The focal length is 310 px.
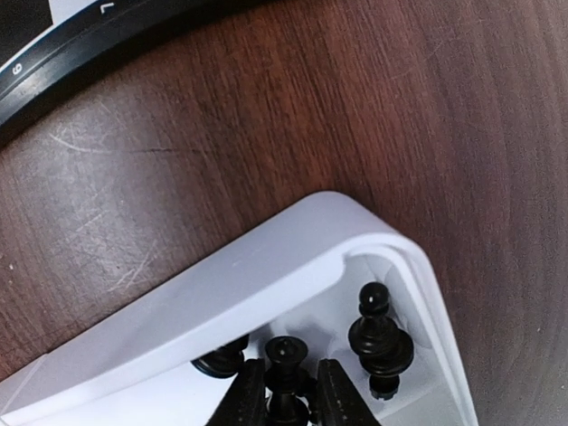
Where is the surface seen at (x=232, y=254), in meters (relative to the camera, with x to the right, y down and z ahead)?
(-0.013, 0.010, 0.076)

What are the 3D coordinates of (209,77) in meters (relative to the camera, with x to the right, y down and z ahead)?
(-0.020, -0.037, 0.076)

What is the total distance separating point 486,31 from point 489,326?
11.6cm

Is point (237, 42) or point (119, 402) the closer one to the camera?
point (237, 42)

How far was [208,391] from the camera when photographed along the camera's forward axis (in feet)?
0.322

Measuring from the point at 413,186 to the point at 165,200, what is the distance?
7.3 centimetres

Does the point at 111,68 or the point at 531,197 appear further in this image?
the point at 531,197

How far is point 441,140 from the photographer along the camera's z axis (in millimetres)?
84

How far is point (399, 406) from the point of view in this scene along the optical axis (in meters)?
0.106

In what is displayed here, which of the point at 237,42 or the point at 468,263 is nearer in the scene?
the point at 237,42

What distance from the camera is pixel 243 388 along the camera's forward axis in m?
0.073

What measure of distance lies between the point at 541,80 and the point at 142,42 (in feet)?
0.443

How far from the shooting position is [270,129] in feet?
0.265

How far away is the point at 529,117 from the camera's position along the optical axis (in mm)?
84

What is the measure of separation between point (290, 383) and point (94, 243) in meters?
0.076

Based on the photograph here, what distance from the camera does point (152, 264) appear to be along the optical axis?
0.289 ft

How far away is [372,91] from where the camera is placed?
79mm

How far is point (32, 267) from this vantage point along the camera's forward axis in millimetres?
86

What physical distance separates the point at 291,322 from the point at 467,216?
0.068 metres

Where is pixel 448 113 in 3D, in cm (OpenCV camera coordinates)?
(5.1, -3.1, 8.2)
